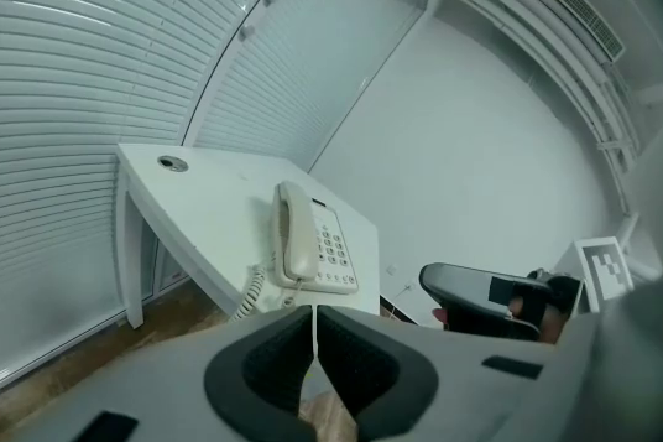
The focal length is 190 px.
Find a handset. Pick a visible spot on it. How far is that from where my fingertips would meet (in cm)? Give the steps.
Where the fingertips would meet: at (328, 301), depth ≈ 11.0 cm
Handset: at (292, 212), depth ≈ 28.4 cm
Forward = object depth - fingertip depth = 28.4 - 11.0 = 17.4 cm
Right of the fingertips ≈ -4.4 cm
Down from the fingertips ≈ -5.8 cm
Straight-line distance = sqrt(forward^2 + right^2 + down^2) = sqrt(17.4^2 + (-4.4)^2 + (-5.8)^2) = 18.9 cm
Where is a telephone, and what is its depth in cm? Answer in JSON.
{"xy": [311, 249], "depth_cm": 25.9}
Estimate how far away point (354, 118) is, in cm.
128.3
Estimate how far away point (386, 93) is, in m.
1.193
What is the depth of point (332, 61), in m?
0.704
